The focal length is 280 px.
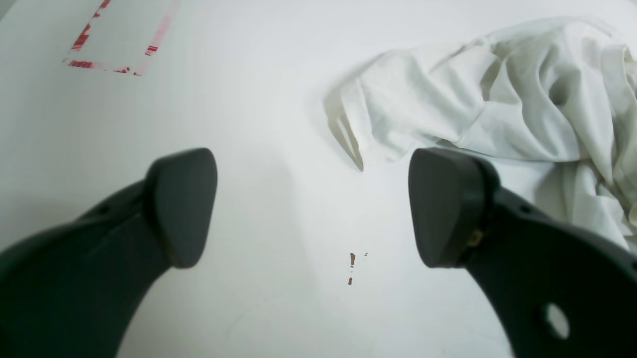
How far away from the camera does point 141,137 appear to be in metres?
0.254

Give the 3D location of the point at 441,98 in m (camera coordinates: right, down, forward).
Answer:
(0.111, -0.072, 0.252)

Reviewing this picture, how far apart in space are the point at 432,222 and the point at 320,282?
0.139 m

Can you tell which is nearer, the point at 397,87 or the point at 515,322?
the point at 515,322

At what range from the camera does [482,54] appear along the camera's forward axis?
0.960ft

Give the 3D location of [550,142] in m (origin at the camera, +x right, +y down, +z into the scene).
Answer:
(0.208, -0.033, 0.246)

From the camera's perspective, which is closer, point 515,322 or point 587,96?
point 515,322

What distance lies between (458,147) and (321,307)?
191mm

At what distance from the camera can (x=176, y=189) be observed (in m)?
0.079

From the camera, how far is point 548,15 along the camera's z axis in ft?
1.262

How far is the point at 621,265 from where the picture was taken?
0.046 metres

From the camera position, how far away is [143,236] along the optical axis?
0.230 ft

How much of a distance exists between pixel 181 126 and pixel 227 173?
0.232 feet

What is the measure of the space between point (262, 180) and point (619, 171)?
0.315 meters

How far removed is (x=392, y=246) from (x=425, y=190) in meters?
0.141

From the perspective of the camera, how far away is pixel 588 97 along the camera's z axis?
24.7 cm

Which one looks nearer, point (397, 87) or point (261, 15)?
point (397, 87)

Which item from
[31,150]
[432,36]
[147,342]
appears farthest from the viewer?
[432,36]

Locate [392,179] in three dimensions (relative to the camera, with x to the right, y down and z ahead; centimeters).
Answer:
(6.6, 0.1, 24.8)

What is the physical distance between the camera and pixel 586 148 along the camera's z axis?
0.810 ft

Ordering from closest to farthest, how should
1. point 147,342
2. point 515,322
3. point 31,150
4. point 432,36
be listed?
point 515,322, point 147,342, point 31,150, point 432,36

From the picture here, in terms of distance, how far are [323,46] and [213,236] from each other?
245mm

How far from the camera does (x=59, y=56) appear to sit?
0.966 ft
